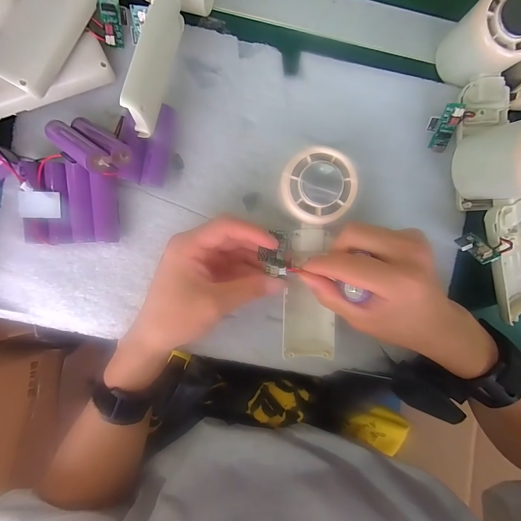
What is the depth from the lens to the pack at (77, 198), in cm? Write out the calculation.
Opposite edges: (23, 220), (119, 220)
Real span across the line of sight: about 8.0 cm
Apparent span = 119 - 23 = 96 px
Focal length: about 290 px
Distance from the camera = focal length * real span / apparent span = 290 * 8.0 / 96 = 24.2 cm
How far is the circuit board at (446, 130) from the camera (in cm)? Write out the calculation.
Opposite edges: (461, 103), (433, 151)
Real span across the line of sight: about 4.8 cm
Apparent span = sqrt((461 - 433)^2 + (151 - 103)^2) = 56 px
Distance from the camera = focal length * real span / apparent span = 290 * 4.8 / 56 = 24.9 cm
